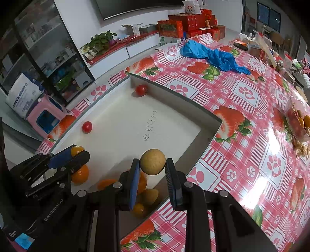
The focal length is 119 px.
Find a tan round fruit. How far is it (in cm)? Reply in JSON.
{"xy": [152, 162], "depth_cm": 11.4}
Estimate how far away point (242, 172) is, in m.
0.138
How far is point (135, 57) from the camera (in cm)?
143.2
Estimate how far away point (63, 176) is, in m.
0.098
